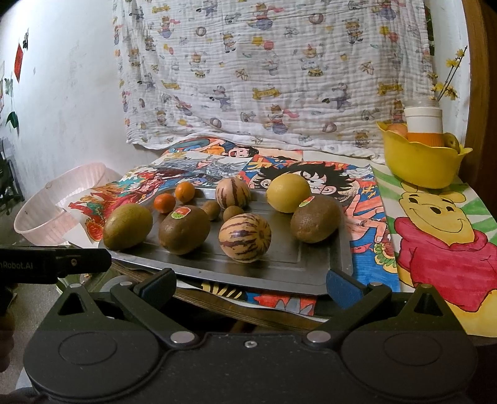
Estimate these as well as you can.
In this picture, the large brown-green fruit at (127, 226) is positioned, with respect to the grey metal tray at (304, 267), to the left.
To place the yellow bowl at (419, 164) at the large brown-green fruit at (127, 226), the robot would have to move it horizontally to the left in the image.
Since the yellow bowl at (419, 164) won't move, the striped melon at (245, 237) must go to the right in the image to meet it.
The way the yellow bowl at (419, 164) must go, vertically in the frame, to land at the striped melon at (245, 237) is down.
